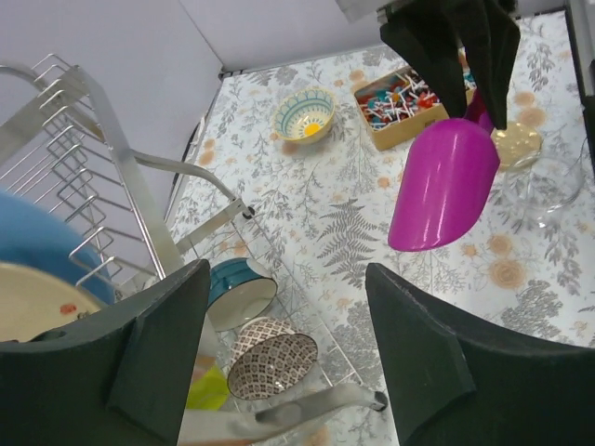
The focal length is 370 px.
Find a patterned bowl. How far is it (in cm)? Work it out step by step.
Location: (302, 120)
Edge pixels: (273, 115), (333, 115)
Size in the image = 333 − 273 = 60 px
True size ≈ 11.4 cm
Depth = focal length × true size / size in the image = 370 × 11.4 / 60 = 70.3 cm
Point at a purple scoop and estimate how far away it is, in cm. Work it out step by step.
Location: (453, 162)
Edge pixels: (403, 172), (487, 193)
Size in the image = √((487 − 403)² + (193 − 172)²) = 87 px
True size ≈ 5.2 cm
Depth = focal length × true size / size in the image = 370 × 5.2 / 87 = 22.1 cm
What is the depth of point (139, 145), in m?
0.746
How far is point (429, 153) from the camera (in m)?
0.230
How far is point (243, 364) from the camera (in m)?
0.436
